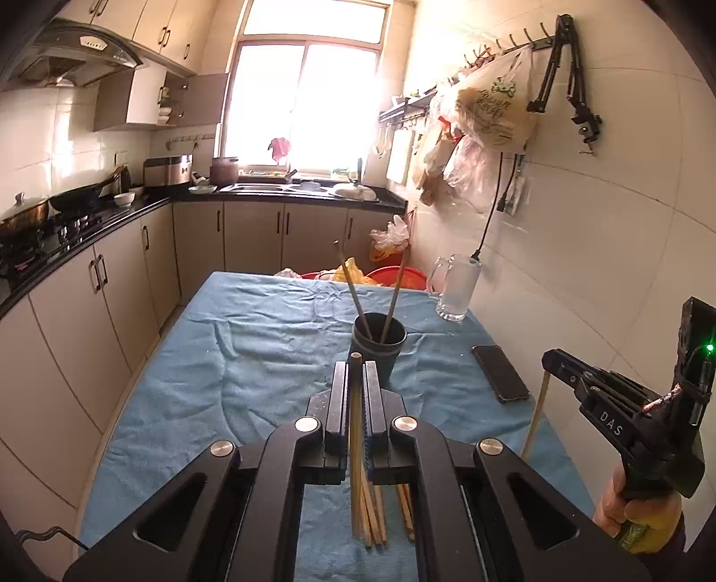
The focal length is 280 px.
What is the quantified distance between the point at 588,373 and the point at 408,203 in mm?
1535

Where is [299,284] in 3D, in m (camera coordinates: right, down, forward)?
(-0.147, -0.035, 0.698)

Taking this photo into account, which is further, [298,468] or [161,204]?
[161,204]

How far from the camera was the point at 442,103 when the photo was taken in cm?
63.1

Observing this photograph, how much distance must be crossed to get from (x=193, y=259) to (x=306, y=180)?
96.3 centimetres

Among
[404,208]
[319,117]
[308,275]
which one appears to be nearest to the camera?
[308,275]

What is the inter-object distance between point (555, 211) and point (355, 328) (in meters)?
0.577

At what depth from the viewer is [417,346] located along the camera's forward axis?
55.5cm

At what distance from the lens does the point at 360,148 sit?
1.919 metres

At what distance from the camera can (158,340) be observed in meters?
1.332

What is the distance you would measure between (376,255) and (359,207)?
1.065 feet

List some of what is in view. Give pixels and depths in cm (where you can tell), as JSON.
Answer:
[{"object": "wooden chopstick", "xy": [356, 448]}, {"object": "blue cloth", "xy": [269, 358], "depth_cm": 44.9}, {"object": "glass mug", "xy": [458, 289]}, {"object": "dark round utensil cup", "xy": [376, 348], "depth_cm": 38.1}, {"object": "black phone", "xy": [500, 373], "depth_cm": 49.7}]

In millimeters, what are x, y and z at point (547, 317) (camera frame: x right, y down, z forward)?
(475, 47, 564)

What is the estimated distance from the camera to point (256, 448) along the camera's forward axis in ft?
0.219

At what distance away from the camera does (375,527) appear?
22.7 cm

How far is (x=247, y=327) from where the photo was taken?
0.510 m

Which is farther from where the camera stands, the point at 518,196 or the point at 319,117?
the point at 319,117

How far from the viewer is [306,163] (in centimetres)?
197.8
